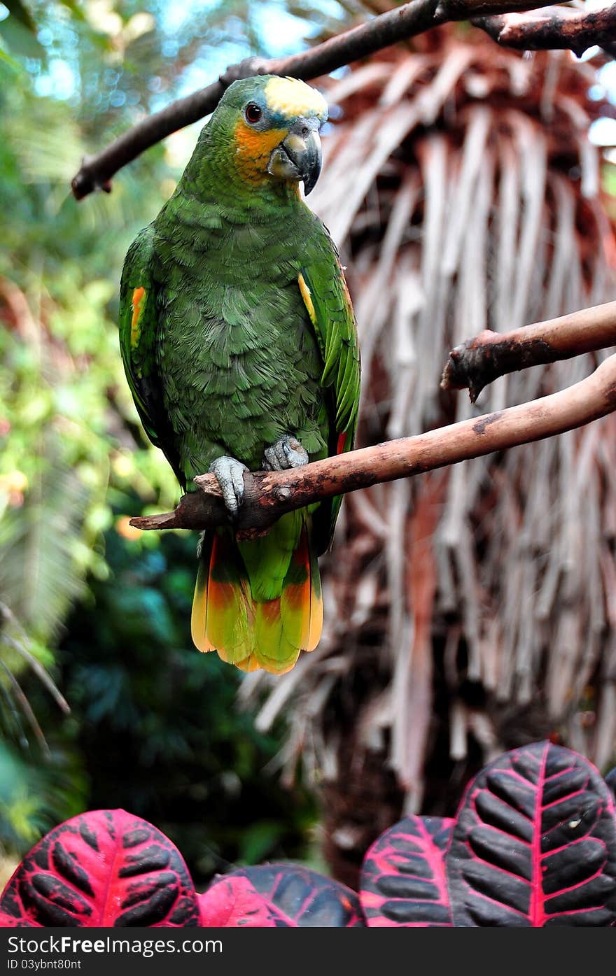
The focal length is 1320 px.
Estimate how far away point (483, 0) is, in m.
0.588
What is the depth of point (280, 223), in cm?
71.5
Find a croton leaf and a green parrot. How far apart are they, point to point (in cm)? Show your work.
Croton leaf: at (303, 897), depth ≈ 60.8 cm
Green parrot: at (247, 358), depth ≈ 72.1 cm
Offset across the image ≈ 26.1 cm
Depth offset = 72.1 − 60.8 = 11.3 cm
Distance = √(offset across the image² + depth offset²) = √(26.1² + 11.3²) = 28.4 cm
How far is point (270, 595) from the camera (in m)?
0.747
